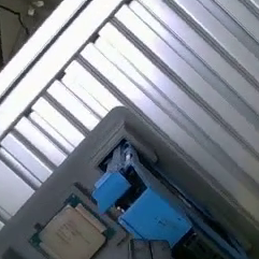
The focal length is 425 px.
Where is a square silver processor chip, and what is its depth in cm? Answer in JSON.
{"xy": [73, 234], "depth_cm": 32.8}
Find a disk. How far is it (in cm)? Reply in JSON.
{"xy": [144, 212], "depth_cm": 18.1}
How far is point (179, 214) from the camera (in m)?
0.183
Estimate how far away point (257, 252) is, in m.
0.343
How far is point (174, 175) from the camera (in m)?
0.338
